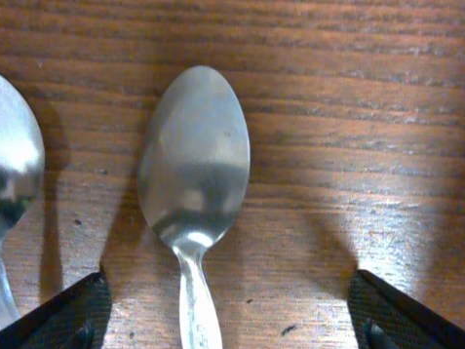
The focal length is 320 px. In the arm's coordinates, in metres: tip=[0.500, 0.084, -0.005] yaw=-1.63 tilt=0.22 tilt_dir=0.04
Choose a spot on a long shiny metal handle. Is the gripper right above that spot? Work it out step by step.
Long shiny metal handle: pixel (199, 305)
Where the gripper would land: (229, 285)
Offset right in the image ≈ -0.008 m
Offset up in the image ≈ 0.001 m
Image right, in the arm's axes = (cos(yaw), sin(yaw)) = (cos(-1.63), sin(-1.63)) = (-0.059, -0.998)
Image up, in the arm's axes = (-sin(yaw), cos(yaw)) = (0.998, -0.059)
Move = offset right × image right + offset up × image up = -0.008 × (-0.059, -0.998) + 0.001 × (0.998, -0.059) = (0.001, 0.008) m
New position = tip + move = (0.500, 0.084) + (0.001, 0.008) = (0.501, 0.092) m
Distance to move = √(0.001² + 0.008²) = 0.008 m
Lined up (within 0.02 m)? 0.008 < 0.02, so yes
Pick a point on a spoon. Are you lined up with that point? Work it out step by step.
Spoon: pixel (195, 162)
Where the gripper would land: (229, 285)
Offset right in the image ≈ -0.008 m
Offset up in the image ≈ 0.041 m
Image right, in the arm's axes = (cos(yaw), sin(yaw)) = (cos(-1.63), sin(-1.63)) = (-0.059, -0.998)
Image up, in the arm's axes = (-sin(yaw), cos(yaw)) = (0.998, -0.059)
Move = offset right × image right + offset up × image up = -0.008 × (-0.059, -0.998) + 0.041 × (0.998, -0.059) = (0.041, 0.006) m
New position = tip + move = (0.500, 0.084) + (0.041, 0.006) = (0.541, 0.090) m
Distance to move = √(0.041² + 0.006²) = 0.041 m
Lined up (within 0.02 m)? 0.041 ≥ 0.02, so no
